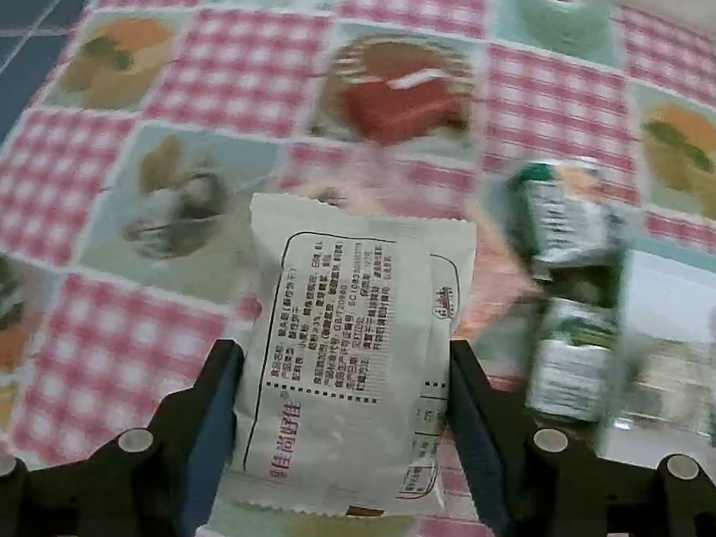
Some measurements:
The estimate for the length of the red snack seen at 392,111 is 2.9 in.
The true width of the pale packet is 1.8 in.
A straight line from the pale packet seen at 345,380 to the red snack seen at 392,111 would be 8.6 in long.
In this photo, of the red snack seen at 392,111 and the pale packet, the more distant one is the red snack.
